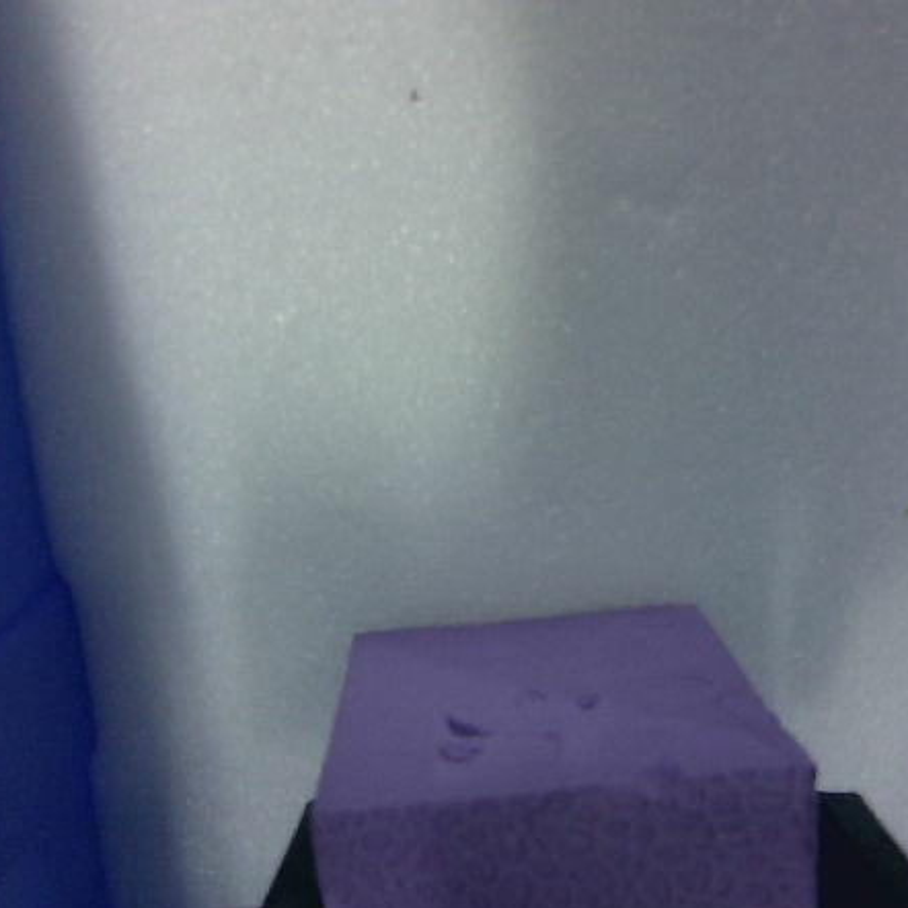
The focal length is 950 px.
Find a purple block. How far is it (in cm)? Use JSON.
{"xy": [563, 791], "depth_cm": 12.0}
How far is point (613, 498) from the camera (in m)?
0.170
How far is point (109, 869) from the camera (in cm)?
18.6
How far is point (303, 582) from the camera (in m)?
0.171
